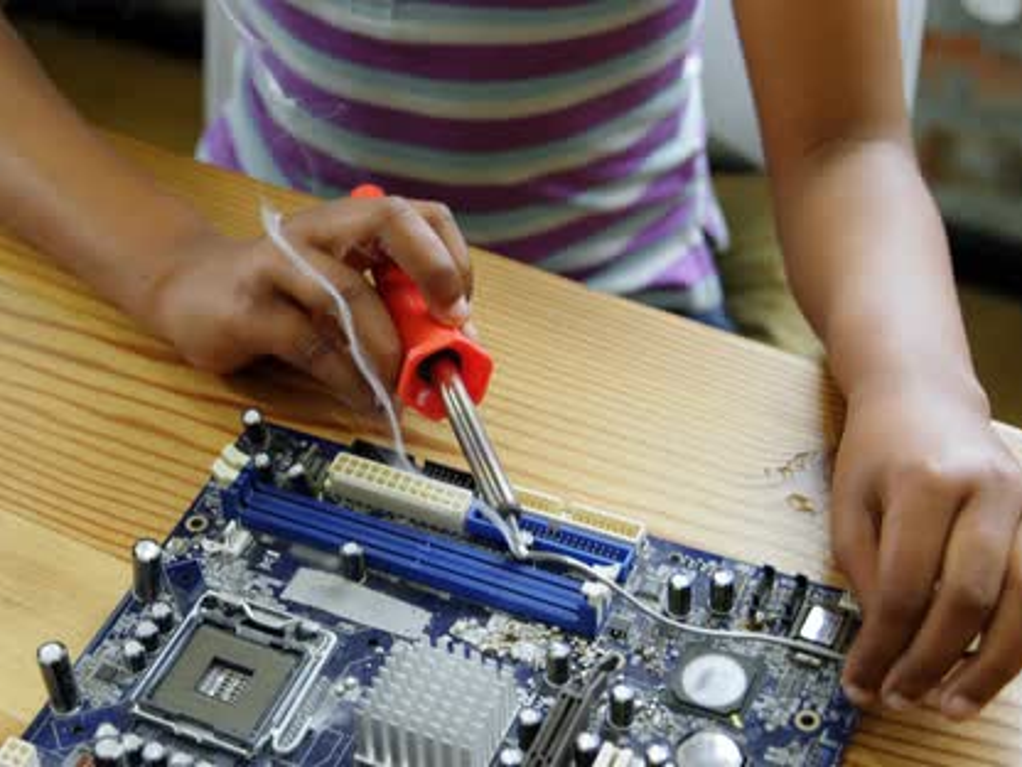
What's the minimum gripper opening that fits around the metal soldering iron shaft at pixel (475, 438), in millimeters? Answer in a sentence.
The metal soldering iron shaft at pixel (475, 438) has a width of 9 mm.
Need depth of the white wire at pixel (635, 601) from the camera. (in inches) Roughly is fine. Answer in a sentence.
The z-distance from the camera to the white wire at pixel (635, 601) is 33 in.
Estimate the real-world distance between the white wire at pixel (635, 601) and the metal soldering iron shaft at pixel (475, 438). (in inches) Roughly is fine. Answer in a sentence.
Going straight from the white wire at pixel (635, 601) to the metal soldering iron shaft at pixel (475, 438) covers 3 in.
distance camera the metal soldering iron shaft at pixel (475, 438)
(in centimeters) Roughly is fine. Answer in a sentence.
Measured from the camera, the metal soldering iron shaft at pixel (475, 438) is 88 cm away.
